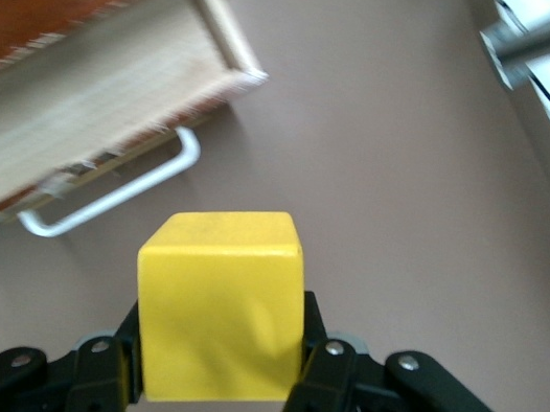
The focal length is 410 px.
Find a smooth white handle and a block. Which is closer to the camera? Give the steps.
Smooth white handle: pixel (188, 154), depth ≈ 38.3 cm
Block: pixel (221, 274), depth ≈ 12.7 cm
Depths: 12.7 < 38.3
Closer: block
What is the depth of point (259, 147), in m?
0.530
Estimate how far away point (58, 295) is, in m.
0.509
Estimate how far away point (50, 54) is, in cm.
38.7
